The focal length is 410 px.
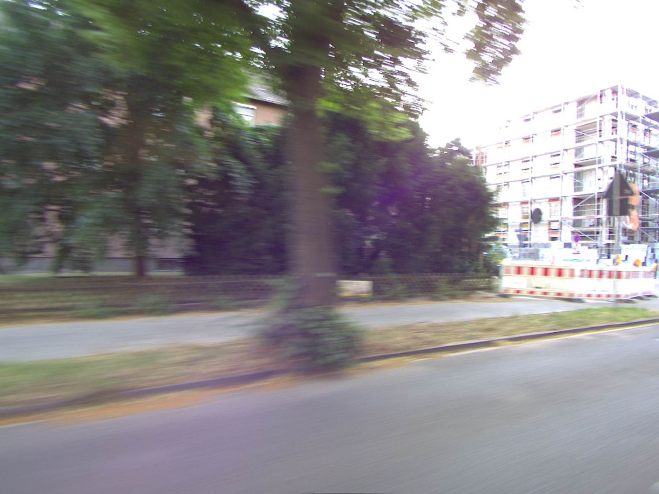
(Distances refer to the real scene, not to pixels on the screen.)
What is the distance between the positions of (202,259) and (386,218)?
5919 mm

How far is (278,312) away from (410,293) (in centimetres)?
678

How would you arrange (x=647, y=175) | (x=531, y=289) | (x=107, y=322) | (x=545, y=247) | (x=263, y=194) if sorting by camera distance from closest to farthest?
(x=107, y=322) < (x=263, y=194) < (x=531, y=289) < (x=545, y=247) < (x=647, y=175)

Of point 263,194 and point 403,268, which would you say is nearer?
point 263,194

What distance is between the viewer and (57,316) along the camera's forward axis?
7443 mm

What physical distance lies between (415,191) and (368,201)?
171 centimetres

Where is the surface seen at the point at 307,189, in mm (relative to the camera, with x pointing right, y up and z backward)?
(-309, 761, -5638)

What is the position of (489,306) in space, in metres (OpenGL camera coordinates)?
(3.92, -1.41, -9.78)

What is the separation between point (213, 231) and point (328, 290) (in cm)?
655

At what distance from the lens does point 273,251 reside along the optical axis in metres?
11.8

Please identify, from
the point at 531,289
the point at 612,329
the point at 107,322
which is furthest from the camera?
the point at 531,289

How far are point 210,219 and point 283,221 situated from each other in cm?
252

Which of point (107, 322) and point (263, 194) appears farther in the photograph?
point (263, 194)

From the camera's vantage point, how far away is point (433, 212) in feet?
41.9

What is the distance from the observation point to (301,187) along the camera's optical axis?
5641mm

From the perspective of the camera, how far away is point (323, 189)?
581 centimetres

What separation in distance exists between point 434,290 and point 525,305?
2552 millimetres

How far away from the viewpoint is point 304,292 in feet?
18.7

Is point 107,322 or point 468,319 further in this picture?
point 468,319

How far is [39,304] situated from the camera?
756cm

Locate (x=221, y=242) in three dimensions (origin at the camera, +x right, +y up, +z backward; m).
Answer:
(-3.21, 0.14, -12.26)

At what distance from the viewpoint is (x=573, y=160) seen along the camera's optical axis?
117 feet

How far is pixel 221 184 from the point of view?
12.7m
